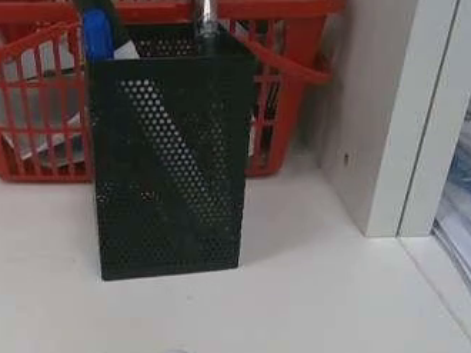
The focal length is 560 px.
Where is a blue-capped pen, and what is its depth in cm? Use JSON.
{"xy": [97, 36], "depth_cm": 21.8}
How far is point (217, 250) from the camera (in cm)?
28.3
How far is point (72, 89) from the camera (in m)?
0.322
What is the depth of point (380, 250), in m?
0.304
